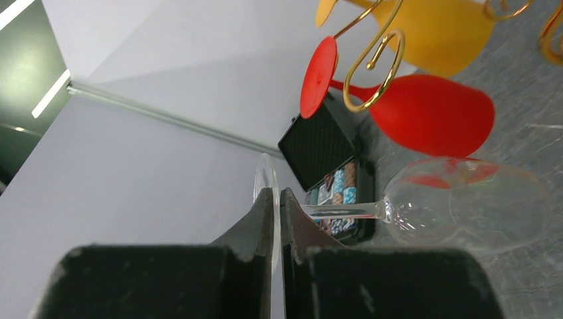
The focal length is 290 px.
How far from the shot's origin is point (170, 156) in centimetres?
101.2

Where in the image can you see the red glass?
(432, 113)

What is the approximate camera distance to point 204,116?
103.2cm

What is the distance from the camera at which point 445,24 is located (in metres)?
0.285

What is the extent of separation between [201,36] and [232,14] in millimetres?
115

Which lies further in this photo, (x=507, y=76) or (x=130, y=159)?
(x=130, y=159)

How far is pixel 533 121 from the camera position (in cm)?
40.2

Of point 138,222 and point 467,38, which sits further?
point 138,222

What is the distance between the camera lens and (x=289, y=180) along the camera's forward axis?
45.05 inches

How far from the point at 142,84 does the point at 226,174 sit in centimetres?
41.2

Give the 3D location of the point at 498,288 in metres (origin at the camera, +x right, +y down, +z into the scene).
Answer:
(0.294, 0.172, 0.383)

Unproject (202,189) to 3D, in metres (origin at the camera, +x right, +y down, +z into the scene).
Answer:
(-0.273, 0.102, 1.005)

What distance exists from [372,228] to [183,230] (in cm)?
59.1

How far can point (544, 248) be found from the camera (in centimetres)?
34.8

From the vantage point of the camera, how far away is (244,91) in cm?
90.5

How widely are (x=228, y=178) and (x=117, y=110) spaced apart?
458 millimetres

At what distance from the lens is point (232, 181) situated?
105.7cm

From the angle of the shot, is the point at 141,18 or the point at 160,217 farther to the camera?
the point at 160,217
